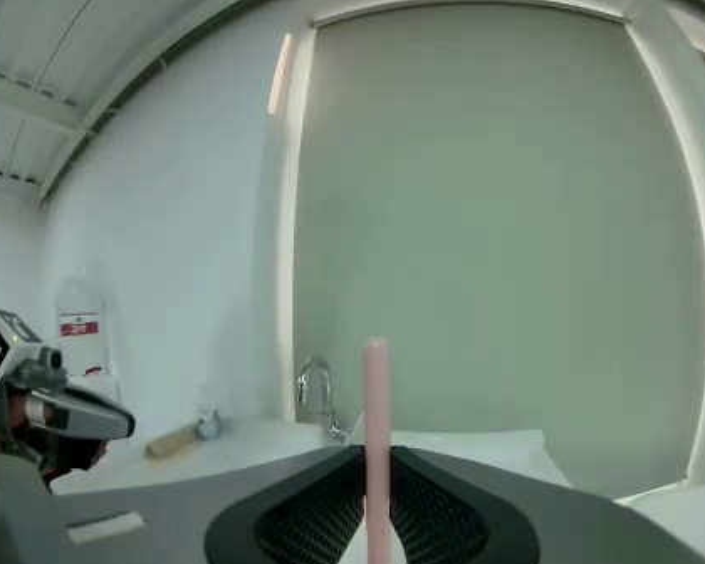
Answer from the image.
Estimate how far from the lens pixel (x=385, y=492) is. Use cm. It's 8.8 centimeters away.
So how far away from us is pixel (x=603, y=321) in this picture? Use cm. Estimated at 50.3 centimeters.
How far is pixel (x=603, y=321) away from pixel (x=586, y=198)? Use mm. I get 363 millimeters.
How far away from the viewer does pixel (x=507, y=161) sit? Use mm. It's 655 millimeters away.
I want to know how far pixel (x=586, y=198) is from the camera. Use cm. Depth: 56.1 centimeters.
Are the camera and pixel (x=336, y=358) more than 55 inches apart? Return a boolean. False
